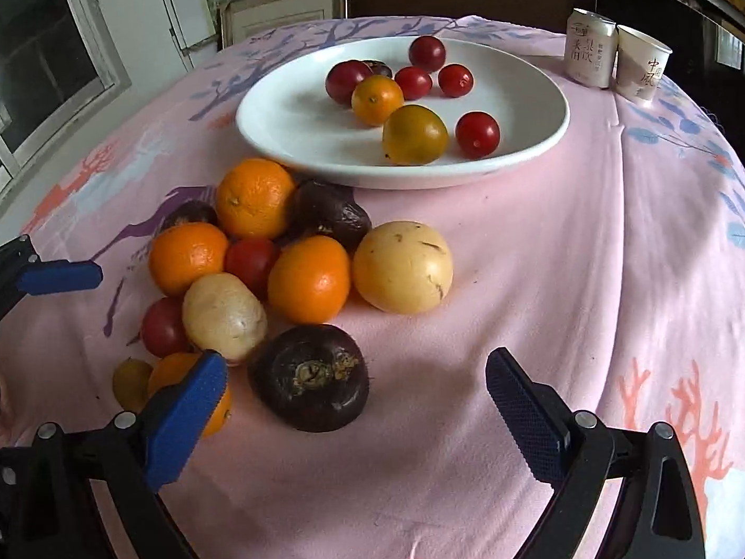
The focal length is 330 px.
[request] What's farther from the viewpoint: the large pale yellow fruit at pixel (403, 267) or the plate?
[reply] plate
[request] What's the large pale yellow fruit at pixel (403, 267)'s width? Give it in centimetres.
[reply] 4.2
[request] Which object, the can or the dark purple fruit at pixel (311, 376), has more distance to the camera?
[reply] can
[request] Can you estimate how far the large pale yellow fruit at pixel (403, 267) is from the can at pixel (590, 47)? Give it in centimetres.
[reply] 34.8
